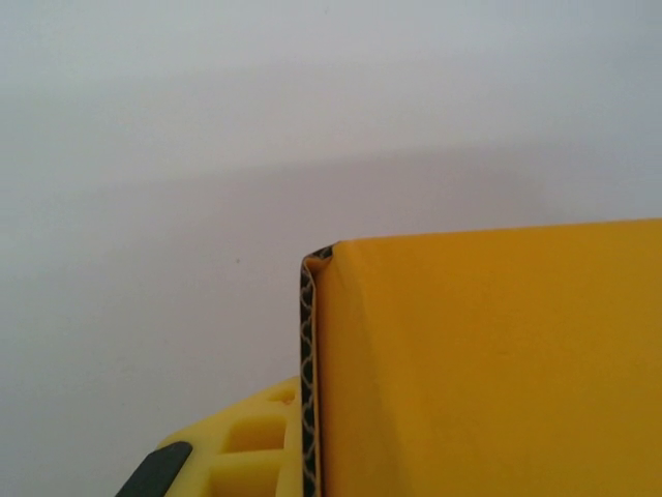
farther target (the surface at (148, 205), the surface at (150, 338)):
The surface at (148, 205)
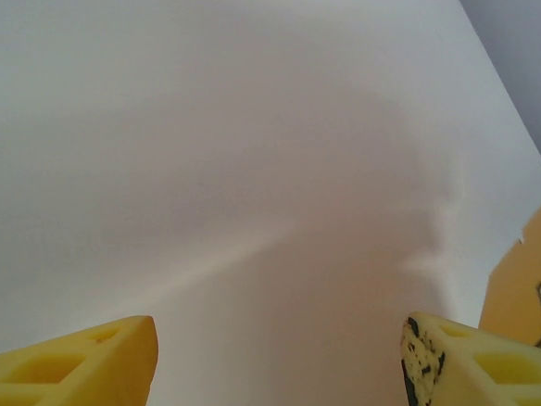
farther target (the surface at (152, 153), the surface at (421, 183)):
The surface at (421, 183)
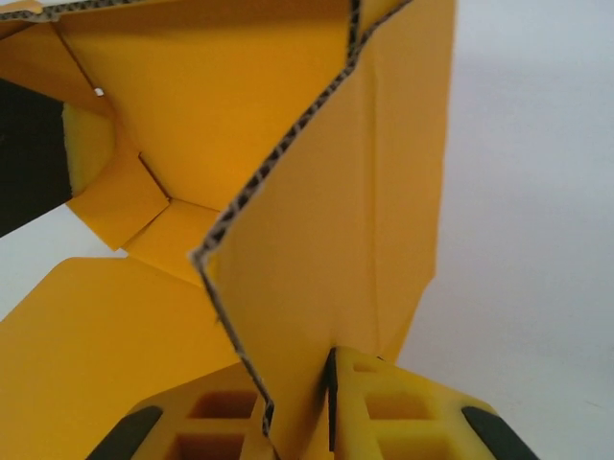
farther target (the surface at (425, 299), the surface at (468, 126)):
The surface at (468, 126)
